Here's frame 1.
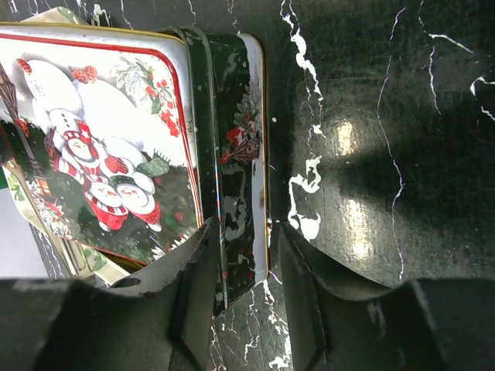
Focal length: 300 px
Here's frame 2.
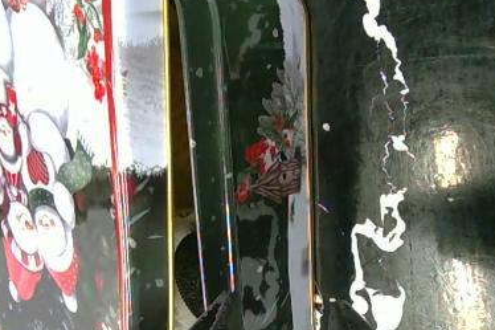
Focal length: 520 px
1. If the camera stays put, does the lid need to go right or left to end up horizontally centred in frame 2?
right
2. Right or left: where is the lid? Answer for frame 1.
left
